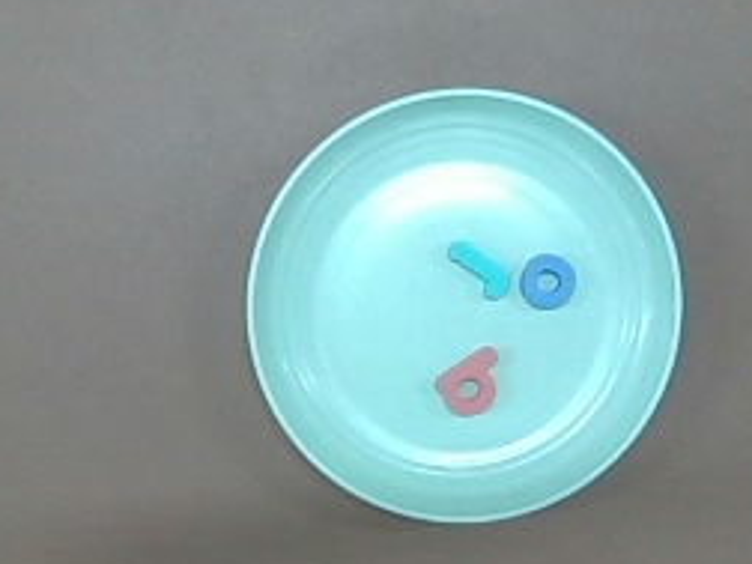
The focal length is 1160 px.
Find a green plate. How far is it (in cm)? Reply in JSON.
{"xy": [449, 189], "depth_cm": 53.5}
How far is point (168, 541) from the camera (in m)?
0.567
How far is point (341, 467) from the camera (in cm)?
53.8
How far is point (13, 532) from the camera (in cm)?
56.8
